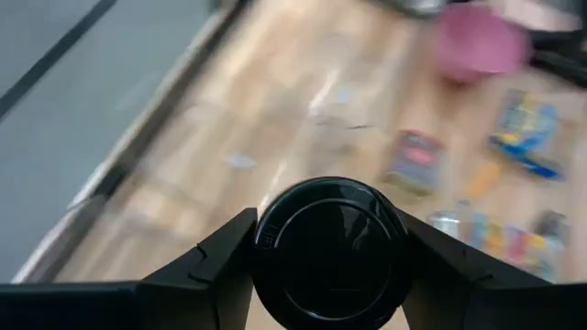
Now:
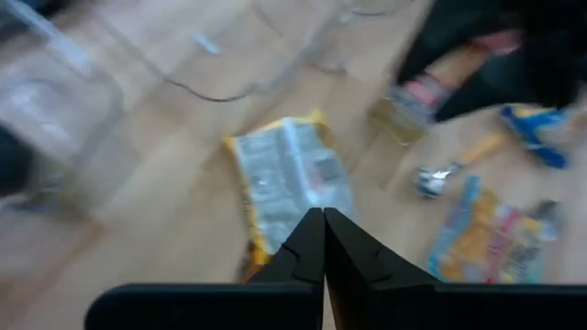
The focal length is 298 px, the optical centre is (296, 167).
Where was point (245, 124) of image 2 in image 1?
hidden
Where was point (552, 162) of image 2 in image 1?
[550, 177]
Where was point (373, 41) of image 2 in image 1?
[371, 110]
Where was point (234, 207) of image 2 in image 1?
hidden
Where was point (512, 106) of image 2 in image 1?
[502, 137]
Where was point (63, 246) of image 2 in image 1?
out of view
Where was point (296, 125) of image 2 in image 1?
hidden
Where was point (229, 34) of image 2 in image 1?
[256, 144]
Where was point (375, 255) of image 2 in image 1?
on the gripper
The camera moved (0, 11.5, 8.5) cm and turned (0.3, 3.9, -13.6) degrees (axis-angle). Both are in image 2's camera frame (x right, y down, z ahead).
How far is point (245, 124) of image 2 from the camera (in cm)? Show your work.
In image 1: hidden, so can't triangulate
Depth by eye: about 33.1 cm
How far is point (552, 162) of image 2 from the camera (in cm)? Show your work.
In image 1: (550, 177)
Lens distortion: small
With the camera's turn undone = (550, 177) rotated by (-0.3, -3.9, 13.6) degrees = (508, 232)
Shift in y = 232 - 162 = 70 px
Pixels from centre = 232 - 167 = 65 px
Depth = (focal length * move down - pixels from centre * move ahead) / shift = (298 * 11.5 - 65 * 8.5) / 70 = (3427 - 552.5) / 70 = 2874.5 / 70 = 41.1 cm
